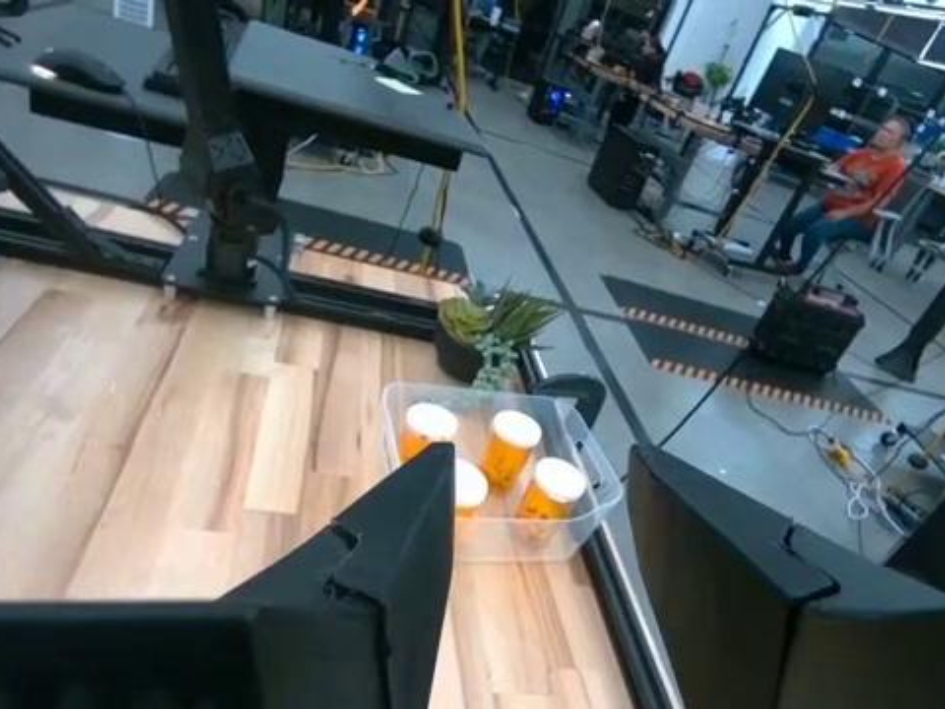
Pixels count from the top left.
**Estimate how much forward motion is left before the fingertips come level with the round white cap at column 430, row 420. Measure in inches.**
15.7in or so.

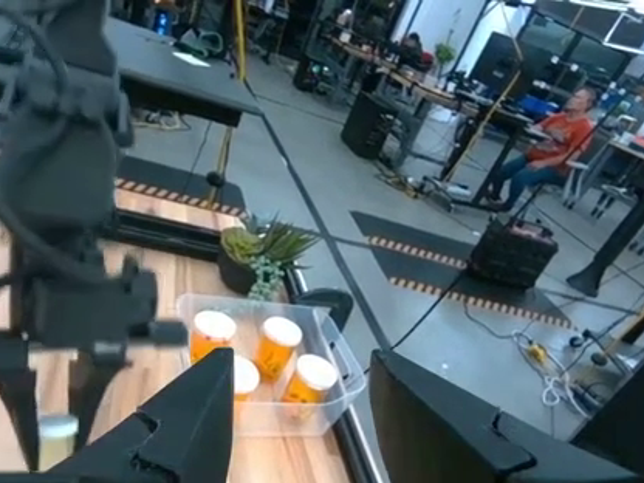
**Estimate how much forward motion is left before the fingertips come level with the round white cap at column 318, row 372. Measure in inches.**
14.8in or so.

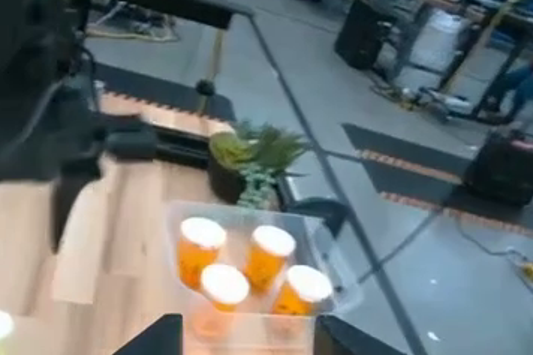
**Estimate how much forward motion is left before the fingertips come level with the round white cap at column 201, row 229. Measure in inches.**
15.2in or so.

